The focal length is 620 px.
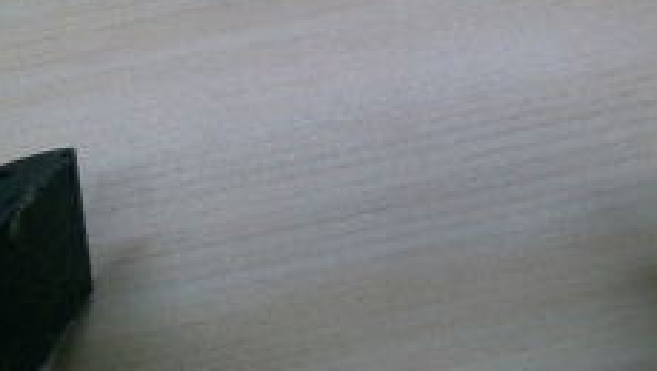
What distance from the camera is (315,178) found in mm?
107

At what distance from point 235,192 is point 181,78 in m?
0.026

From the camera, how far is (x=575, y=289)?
0.099 metres

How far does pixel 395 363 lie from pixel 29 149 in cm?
7.3

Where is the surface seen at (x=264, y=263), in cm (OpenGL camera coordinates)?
(-1.0, -1.3, -10.1)

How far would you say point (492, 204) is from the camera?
0.105m

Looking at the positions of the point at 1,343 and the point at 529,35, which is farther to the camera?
the point at 529,35

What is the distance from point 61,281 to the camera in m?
0.083

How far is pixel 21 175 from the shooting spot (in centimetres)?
7.9

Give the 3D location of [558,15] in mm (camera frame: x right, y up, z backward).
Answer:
(45, 33, -119)

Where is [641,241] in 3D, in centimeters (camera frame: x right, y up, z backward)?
(5.2, -0.9, -10.3)

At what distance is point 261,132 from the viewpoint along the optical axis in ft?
0.361

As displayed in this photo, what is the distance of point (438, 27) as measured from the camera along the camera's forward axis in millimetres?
118

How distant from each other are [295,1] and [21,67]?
0.054 metres

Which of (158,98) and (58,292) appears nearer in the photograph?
(58,292)

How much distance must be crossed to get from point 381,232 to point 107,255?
0.045 m

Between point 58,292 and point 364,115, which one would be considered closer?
point 58,292

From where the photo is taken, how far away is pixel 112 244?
10.3 cm

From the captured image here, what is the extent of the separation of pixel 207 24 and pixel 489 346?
0.077 meters

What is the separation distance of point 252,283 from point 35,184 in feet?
0.122

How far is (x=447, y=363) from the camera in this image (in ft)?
0.313
